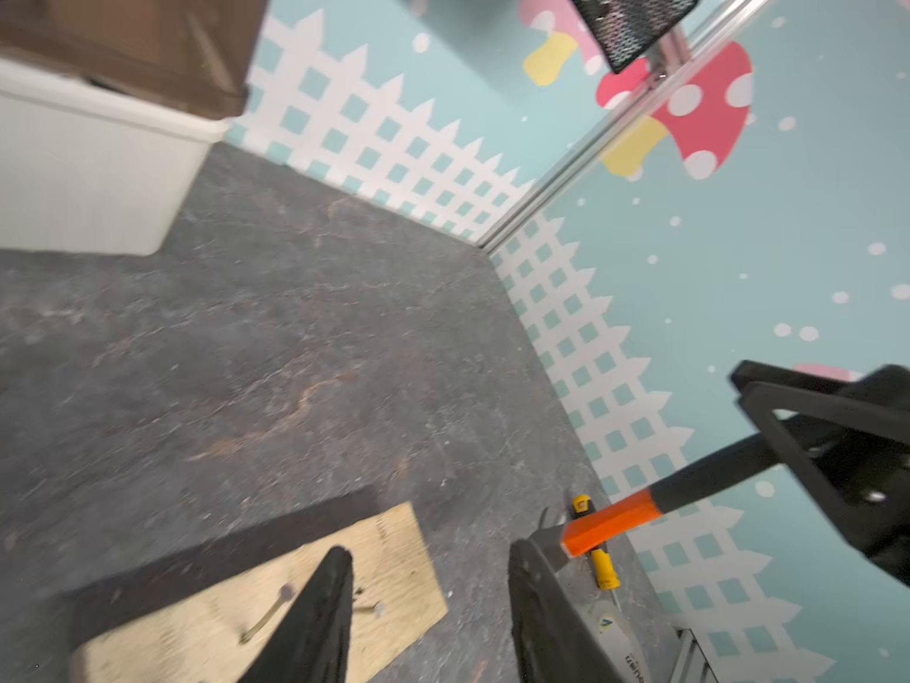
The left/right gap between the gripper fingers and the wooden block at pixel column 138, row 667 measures 12.7 centimeters to the left.
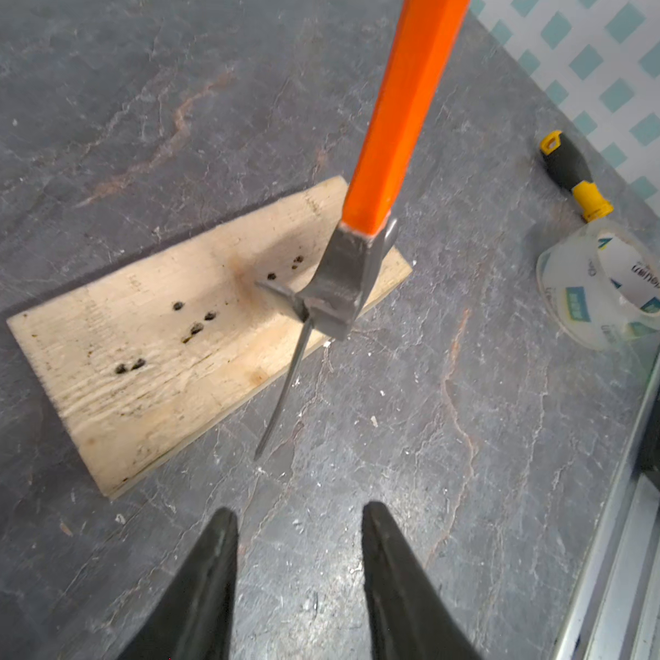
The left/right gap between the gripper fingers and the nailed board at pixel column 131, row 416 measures 6.9 centimeters to the left.
